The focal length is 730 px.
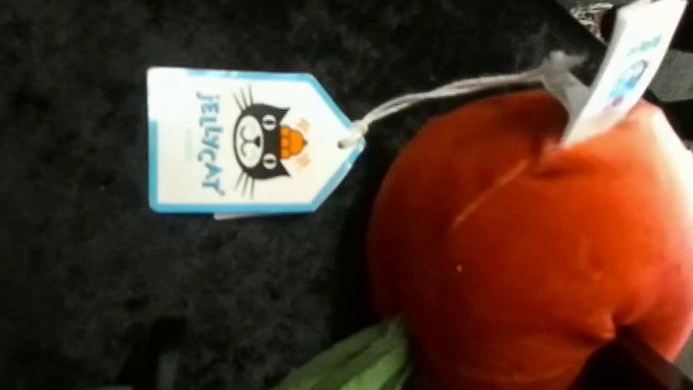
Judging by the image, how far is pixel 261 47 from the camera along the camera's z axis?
0.180m

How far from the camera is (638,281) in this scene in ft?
0.502

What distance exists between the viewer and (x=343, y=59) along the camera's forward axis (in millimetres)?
192

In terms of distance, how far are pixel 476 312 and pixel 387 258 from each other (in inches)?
1.16

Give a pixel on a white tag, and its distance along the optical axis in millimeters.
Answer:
[236,143], 176 millimeters

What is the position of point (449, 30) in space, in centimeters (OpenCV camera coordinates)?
(2.8, -4.5, 21.0)

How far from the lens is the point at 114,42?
0.160 meters

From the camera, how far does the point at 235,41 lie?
17.6 centimetres

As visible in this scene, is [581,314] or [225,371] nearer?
[581,314]

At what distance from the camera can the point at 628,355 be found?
149 mm

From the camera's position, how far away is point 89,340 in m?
0.156

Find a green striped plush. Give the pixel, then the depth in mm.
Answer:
(340, 388), 177 mm

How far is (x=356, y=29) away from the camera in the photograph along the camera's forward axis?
194 millimetres

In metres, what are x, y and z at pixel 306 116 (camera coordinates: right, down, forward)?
(-0.011, -0.020, 0.186)

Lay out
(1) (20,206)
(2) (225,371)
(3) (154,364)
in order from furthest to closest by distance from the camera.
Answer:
(2) (225,371), (1) (20,206), (3) (154,364)

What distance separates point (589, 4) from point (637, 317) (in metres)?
1.702

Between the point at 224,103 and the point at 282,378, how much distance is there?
0.071m

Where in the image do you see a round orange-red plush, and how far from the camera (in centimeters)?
[533,250], 15.5 centimeters

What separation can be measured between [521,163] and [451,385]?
54 mm

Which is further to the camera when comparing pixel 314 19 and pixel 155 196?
pixel 314 19
